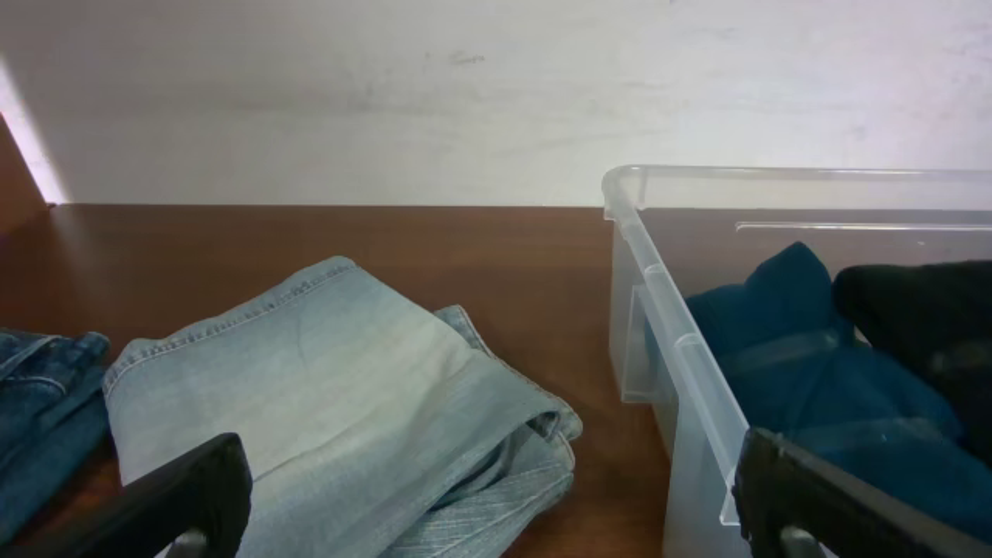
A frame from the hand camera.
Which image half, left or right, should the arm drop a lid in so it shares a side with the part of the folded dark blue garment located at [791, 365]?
right
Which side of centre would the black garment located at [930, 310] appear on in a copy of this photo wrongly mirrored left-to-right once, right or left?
left
